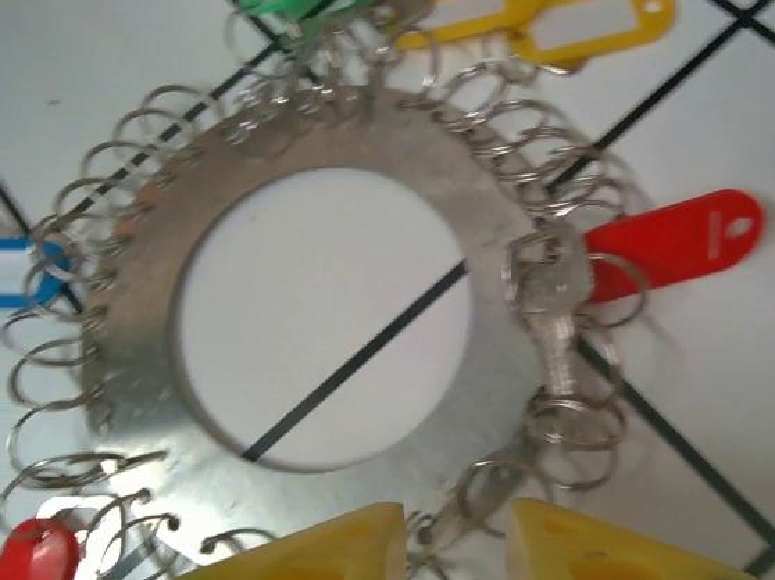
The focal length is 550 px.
How much must you move, and which ways, to put your fingers on the red key at (42, 551), in millimetres?
Answer:
Left: 108 millimetres; down: 44 millimetres; forward: 33 millimetres.
how far is the yellow key at (581, 24) in front of gripper along the direction its pointing
Report lengths in millimetres.
Answer:
Approximately 117 millimetres.
Are you pointing at the yellow key at (581, 24) closely enough that the miss is under 41 millimetres? Yes or no?
Answer:
No.
